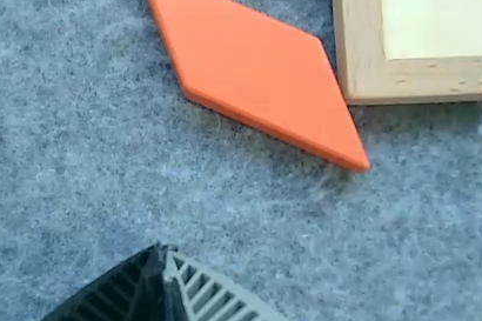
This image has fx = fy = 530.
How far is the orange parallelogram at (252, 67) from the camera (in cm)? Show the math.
Actual span ~ 2.7 cm
Opposite edges: (231, 117), (274, 19)
Span in the image = sqrt((274 - 231)**2 + (117 - 19)**2) = 107 px
Distance = focal length * actual span / span in the image = 530 * 2.7 / 107 = 13.4 cm
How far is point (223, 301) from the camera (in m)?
0.100
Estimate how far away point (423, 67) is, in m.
0.132
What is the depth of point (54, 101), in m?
0.135
